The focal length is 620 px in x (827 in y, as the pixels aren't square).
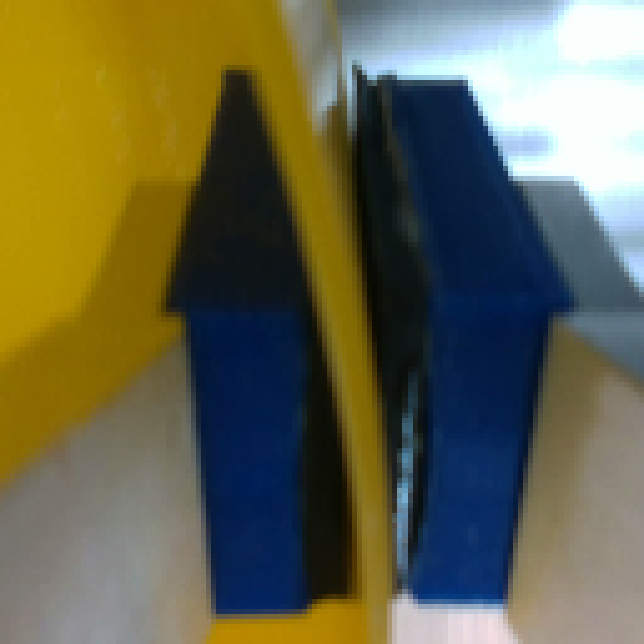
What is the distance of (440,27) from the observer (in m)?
0.22

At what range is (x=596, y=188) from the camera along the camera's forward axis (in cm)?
24.2

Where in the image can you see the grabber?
(354, 354)

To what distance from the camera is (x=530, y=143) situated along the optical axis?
0.24 metres

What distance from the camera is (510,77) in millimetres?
228

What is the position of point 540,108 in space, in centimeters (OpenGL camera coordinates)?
(8.1, 5.9, -23.2)

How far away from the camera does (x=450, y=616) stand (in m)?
0.30

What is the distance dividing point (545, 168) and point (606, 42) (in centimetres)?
3.8

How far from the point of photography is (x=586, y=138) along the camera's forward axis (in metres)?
0.24

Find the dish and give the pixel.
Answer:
(103, 178)

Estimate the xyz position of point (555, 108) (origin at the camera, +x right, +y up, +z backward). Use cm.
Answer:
(8.6, 5.9, -23.2)

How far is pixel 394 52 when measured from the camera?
0.22 meters

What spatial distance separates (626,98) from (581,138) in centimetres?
1.9

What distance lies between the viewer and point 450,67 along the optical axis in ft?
0.74
